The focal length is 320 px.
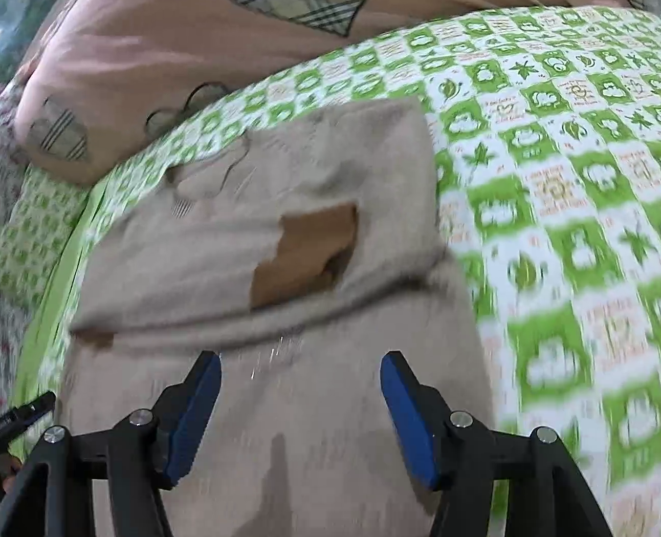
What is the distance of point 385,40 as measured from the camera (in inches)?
13.13

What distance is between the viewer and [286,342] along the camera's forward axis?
0.189 meters

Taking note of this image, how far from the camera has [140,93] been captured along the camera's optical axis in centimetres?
40.8

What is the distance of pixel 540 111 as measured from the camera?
18.8cm

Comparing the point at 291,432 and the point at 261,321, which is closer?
the point at 291,432

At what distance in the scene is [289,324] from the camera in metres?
0.191

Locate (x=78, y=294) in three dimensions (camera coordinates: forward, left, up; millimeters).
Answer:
(412, 426, -41)

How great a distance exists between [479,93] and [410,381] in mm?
254

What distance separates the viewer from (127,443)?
0.187ft

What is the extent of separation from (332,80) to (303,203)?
0.208 meters

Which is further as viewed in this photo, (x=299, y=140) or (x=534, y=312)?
(x=299, y=140)

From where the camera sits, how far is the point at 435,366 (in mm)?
143

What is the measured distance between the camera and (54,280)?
51.0 cm

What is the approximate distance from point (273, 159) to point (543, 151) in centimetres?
24.8

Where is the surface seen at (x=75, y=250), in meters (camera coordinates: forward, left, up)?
(0.510, 0.535, 0.044)

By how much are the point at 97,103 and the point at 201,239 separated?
0.438 metres

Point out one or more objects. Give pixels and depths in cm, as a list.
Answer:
- brown ribbed cuff [307, 250]: 21.1 cm

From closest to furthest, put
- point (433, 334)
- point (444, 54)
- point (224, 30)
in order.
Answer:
point (433, 334) < point (444, 54) < point (224, 30)
